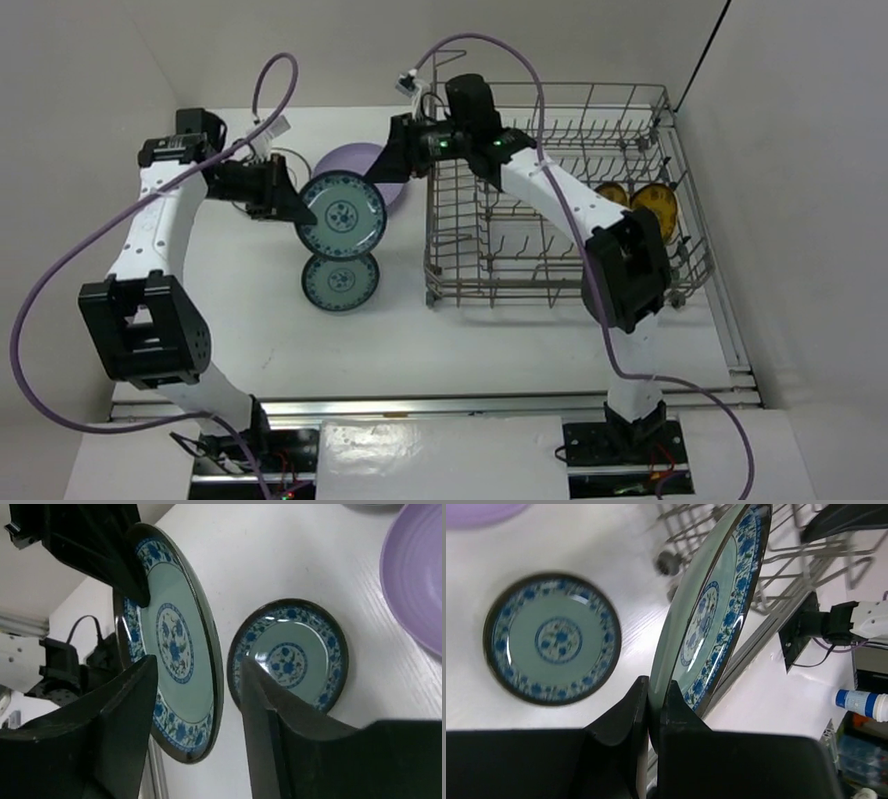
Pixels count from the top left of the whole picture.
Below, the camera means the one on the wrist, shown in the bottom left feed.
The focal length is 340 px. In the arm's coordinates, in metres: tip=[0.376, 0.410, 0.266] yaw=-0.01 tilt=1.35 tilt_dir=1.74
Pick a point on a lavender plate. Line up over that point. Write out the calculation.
Lavender plate: at (435, 561)
Spot straight below the gripper: (219, 669)
Error right in the picture: about 0.093 m
Error up in the picture: about 0.131 m
Picture right, in the arm's axes = (cos(yaw), sin(yaw)) = (cos(-0.01), sin(-0.01)) = (1.000, -0.010)
Picture up, in the arm's axes = (-sin(yaw), cos(yaw)) = (0.010, 1.000)
Move = error right * picture right + error up * picture up = 0.093 * (1.000, -0.010) + 0.131 * (0.010, 1.000) = (0.094, 0.130) m
Target = tip + move = (0.376, 0.410) + (0.094, 0.130) = (0.470, 0.540) m
Length of the move = sqrt(0.094^2 + 0.130^2) = 0.160 m
Lined up before the move (within 0.02 m)? 0.160 >= 0.02, so no
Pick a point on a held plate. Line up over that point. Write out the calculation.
Held plate: at (173, 643)
Spot straight below the gripper: (219, 669)
Error right in the picture: about -0.060 m
Error up in the picture: about 0.035 m
Picture right, in the arm's axes = (cos(yaw), sin(yaw)) = (cos(-0.01), sin(-0.01)) = (1.000, -0.010)
Picture up, in the arm's axes = (-sin(yaw), cos(yaw)) = (0.010, 1.000)
Move = error right * picture right + error up * picture up = -0.060 * (1.000, -0.010) + 0.035 * (0.010, 1.000) = (-0.060, 0.036) m
Target = tip + move = (0.376, 0.410) + (-0.060, 0.036) = (0.316, 0.446) m
Length of the move = sqrt((-0.060)^2 + 0.036^2) = 0.070 m
Lined up before the move (within 0.02 m)? 0.070 >= 0.02, so no
